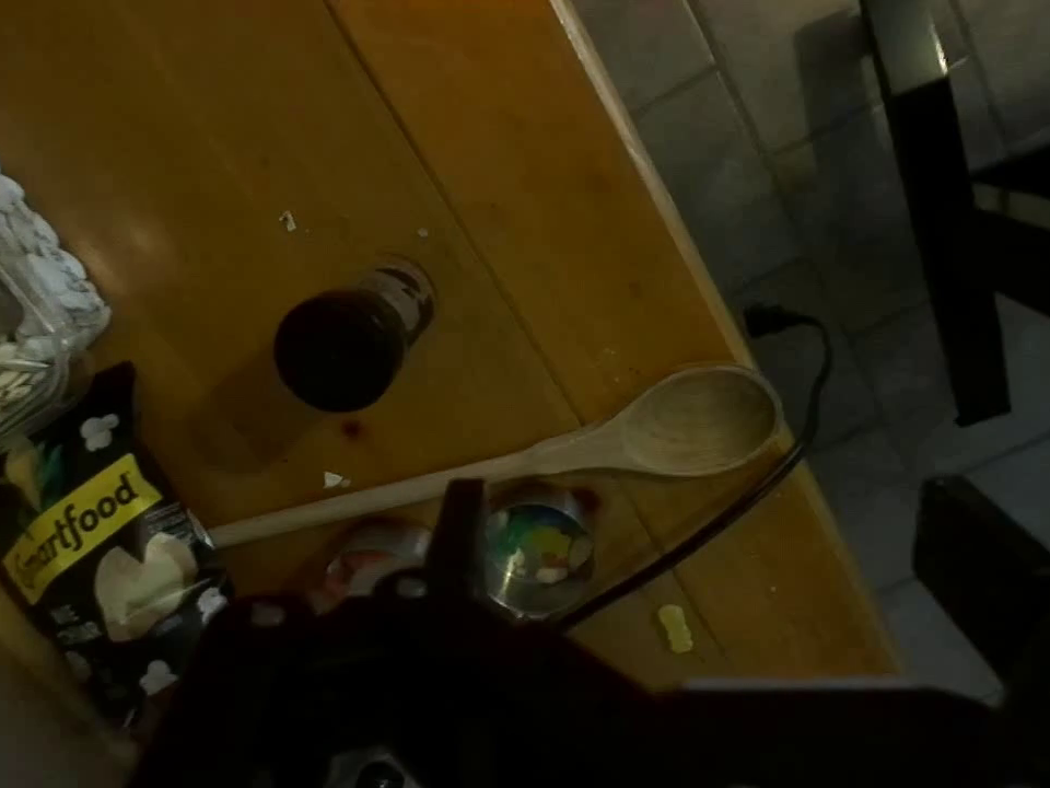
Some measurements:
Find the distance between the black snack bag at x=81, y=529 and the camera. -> Roughly 38.2 centimeters.
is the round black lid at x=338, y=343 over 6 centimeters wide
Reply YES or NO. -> NO.
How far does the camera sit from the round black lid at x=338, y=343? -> Roughly 27.9 centimeters.
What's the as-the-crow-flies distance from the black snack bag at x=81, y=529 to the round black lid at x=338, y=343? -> Roughly 19.9 centimeters.
